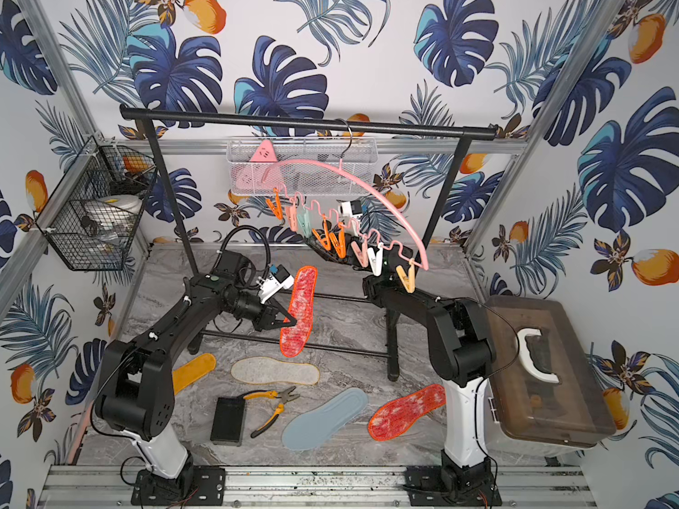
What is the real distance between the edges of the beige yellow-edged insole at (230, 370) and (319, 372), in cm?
24.5
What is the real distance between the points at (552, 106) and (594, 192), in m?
0.261
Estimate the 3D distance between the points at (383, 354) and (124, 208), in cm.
78.0
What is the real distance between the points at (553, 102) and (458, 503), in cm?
97.2
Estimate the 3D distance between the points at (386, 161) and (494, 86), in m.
0.308
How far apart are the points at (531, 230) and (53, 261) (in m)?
1.240
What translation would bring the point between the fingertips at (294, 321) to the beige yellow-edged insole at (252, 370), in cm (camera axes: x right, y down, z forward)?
-11.3, 14.7, 12.0
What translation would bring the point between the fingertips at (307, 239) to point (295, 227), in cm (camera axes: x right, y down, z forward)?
-2.7, -3.0, 2.3
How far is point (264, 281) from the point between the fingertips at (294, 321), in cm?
13.1
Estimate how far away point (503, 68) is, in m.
0.816
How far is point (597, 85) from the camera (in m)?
0.756
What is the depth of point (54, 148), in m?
0.805
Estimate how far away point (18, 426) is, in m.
0.691
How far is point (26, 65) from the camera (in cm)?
72.0
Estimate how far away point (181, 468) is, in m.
0.654
